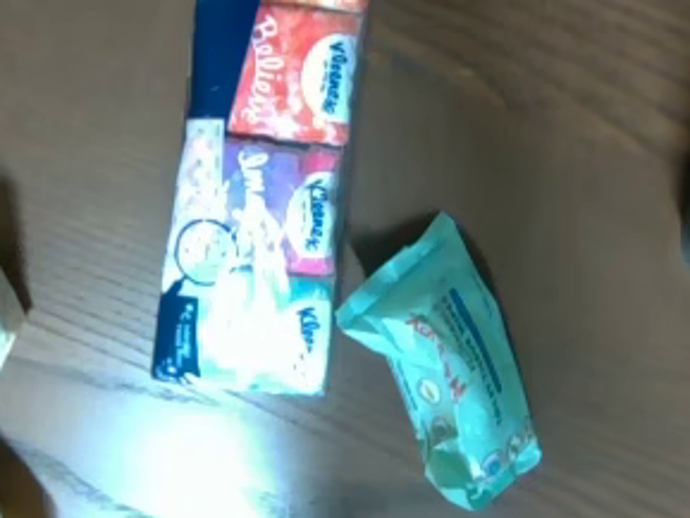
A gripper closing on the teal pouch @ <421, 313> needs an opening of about 2.1in.
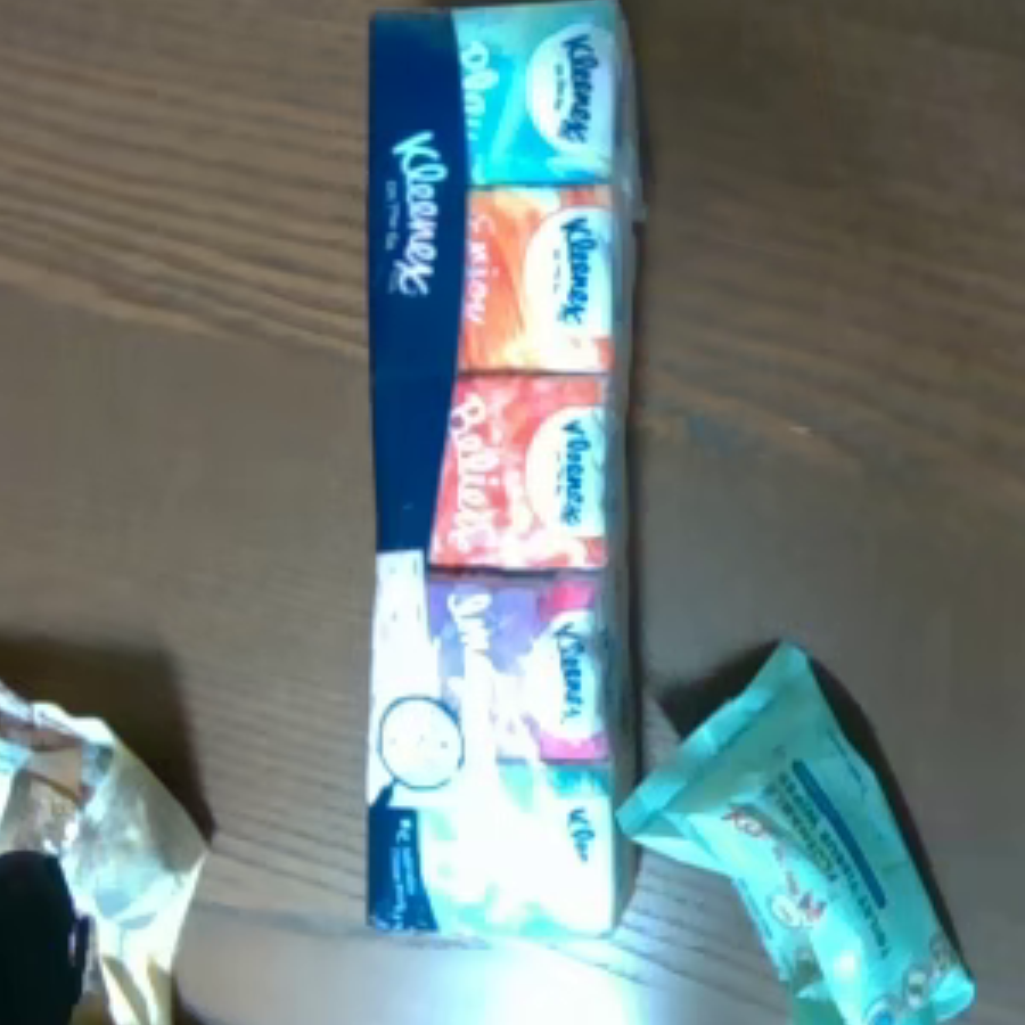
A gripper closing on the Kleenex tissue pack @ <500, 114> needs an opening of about 2.8in.
